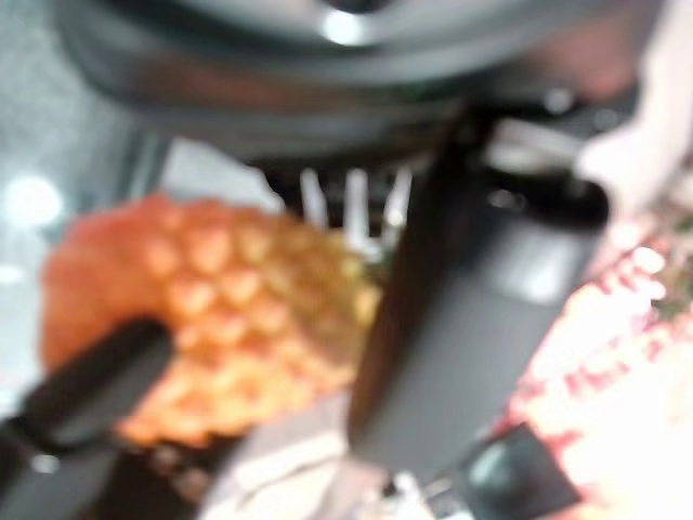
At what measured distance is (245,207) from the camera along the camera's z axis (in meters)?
0.12

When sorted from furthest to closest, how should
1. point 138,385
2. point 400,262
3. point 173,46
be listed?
1. point 138,385
2. point 400,262
3. point 173,46

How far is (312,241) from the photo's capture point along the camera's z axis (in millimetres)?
131

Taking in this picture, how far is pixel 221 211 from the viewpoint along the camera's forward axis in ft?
0.39

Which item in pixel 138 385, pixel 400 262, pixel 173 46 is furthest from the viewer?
pixel 138 385

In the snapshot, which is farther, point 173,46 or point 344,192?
point 344,192

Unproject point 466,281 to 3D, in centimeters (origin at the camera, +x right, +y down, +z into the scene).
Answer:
(1.7, 0.1, 5.4)

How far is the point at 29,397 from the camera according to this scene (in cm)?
8.9

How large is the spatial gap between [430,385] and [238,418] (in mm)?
83

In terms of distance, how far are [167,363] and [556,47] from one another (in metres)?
0.12

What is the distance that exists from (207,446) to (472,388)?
124 mm

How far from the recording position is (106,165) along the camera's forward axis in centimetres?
24.7

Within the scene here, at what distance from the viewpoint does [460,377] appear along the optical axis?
70mm

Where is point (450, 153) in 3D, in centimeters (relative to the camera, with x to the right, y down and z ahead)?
(1.5, -2.0, 5.6)

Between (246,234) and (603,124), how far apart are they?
0.342 feet

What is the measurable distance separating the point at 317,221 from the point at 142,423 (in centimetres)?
10.1

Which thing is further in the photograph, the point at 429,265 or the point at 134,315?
the point at 134,315

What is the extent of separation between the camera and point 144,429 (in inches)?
4.75

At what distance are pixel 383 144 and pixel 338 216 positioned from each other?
0.09 meters

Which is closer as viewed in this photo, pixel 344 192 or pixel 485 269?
pixel 485 269

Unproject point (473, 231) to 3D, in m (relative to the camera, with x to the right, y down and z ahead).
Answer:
(0.017, -0.006, 0.051)

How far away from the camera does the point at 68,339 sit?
0.11 m

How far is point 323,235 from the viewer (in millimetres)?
136
